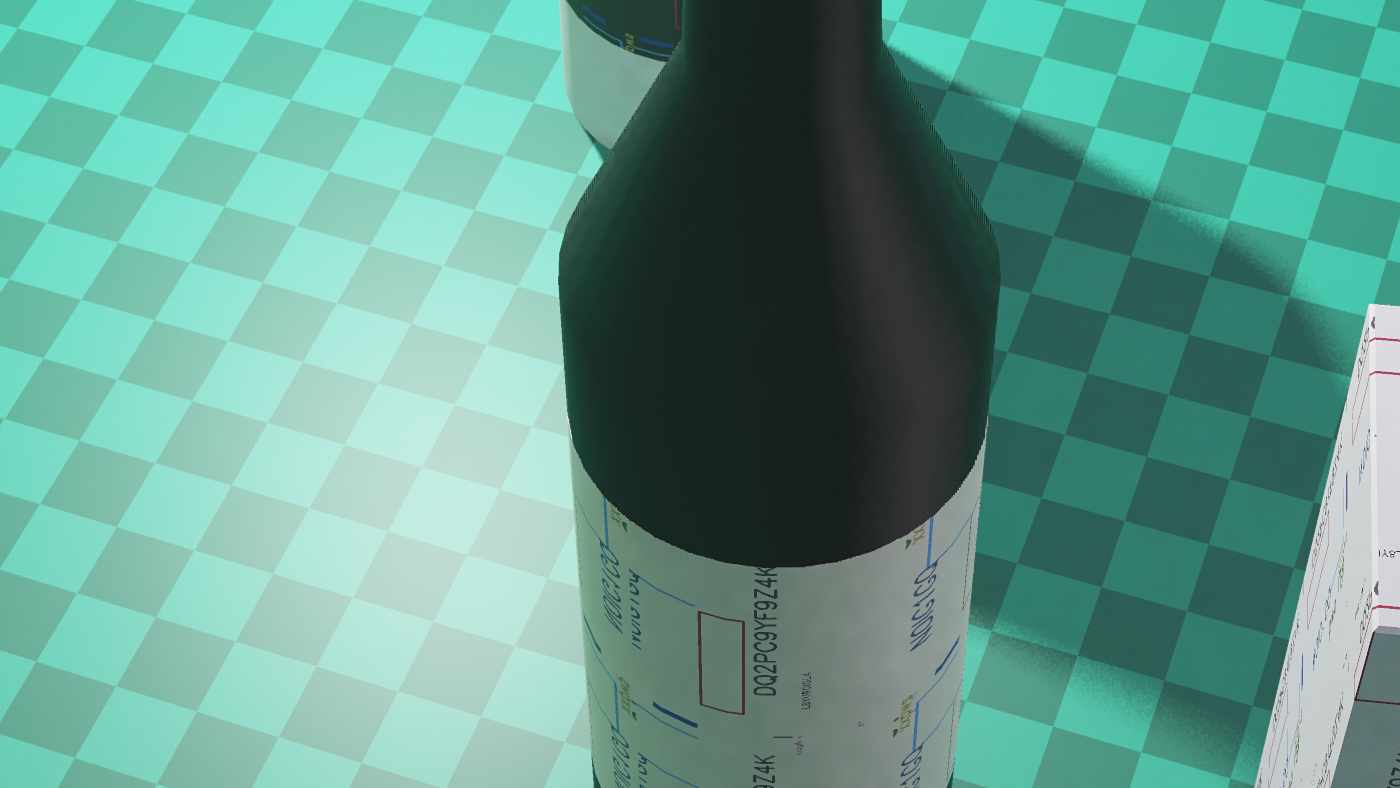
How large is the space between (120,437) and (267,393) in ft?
0.121

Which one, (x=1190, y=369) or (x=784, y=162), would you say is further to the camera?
(x=1190, y=369)

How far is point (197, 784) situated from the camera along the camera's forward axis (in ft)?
2.263

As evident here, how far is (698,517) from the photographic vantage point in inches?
21.00

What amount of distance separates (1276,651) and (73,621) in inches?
10.82

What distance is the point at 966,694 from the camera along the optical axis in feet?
2.305

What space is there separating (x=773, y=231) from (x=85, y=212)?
34.8 cm

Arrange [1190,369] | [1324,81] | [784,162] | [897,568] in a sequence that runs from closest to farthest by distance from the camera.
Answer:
[784,162], [897,568], [1190,369], [1324,81]

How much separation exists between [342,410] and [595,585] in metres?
0.192

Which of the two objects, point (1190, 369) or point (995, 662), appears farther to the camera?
point (1190, 369)

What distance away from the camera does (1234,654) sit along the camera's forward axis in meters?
0.708

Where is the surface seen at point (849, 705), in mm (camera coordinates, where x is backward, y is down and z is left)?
(-578, 58, -28)

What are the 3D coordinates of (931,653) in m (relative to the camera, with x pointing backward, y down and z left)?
(-0.584, 0.048, -0.043)

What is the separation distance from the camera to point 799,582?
1.783 ft

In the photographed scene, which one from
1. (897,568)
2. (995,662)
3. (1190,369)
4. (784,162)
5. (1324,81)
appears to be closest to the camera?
(784,162)

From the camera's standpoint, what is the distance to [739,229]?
19.52 inches

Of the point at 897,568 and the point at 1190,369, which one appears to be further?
the point at 1190,369

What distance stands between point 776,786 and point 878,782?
0.022m

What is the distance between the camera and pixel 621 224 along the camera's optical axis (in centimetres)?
51.2

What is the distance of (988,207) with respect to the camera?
31.33 inches

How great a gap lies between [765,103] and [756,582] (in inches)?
3.87

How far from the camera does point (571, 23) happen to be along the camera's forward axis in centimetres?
79.1

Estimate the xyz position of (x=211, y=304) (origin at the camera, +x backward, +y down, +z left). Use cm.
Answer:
(-77.8, -2.2, 12.2)
